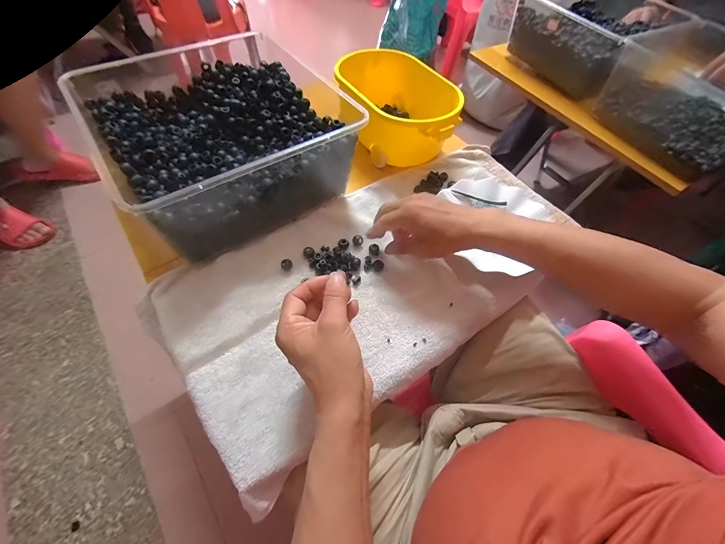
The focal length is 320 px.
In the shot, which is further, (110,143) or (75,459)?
(75,459)

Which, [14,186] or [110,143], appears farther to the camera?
[14,186]

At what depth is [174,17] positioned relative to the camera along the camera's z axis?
1.235 metres

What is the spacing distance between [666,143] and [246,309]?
0.839 metres

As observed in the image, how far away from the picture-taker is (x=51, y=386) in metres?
0.807

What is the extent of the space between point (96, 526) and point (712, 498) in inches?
38.23

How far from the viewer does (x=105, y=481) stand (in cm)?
70.4

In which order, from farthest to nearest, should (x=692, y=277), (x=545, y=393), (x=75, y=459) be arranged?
1. (x=75, y=459)
2. (x=545, y=393)
3. (x=692, y=277)

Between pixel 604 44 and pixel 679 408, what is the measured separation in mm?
757

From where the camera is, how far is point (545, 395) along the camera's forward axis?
1.376 feet

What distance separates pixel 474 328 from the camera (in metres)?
0.418

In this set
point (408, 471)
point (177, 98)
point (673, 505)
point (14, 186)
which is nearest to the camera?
point (673, 505)

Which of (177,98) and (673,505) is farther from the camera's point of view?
(177,98)

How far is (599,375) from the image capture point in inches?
17.04

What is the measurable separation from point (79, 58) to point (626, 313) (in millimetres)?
2189

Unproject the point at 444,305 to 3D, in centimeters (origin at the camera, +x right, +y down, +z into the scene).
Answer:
(10.9, 4.4, 42.4)

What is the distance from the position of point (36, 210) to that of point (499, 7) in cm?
183.8

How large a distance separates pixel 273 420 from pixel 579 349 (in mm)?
415

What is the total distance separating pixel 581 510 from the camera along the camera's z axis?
0.237 m

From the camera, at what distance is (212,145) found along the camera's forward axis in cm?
46.2

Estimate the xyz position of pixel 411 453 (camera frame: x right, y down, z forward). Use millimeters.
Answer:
(60, 223, 395)

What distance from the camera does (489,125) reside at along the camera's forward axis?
5.138ft

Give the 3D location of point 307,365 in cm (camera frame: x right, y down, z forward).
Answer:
(-4.7, 7.9, 27.2)
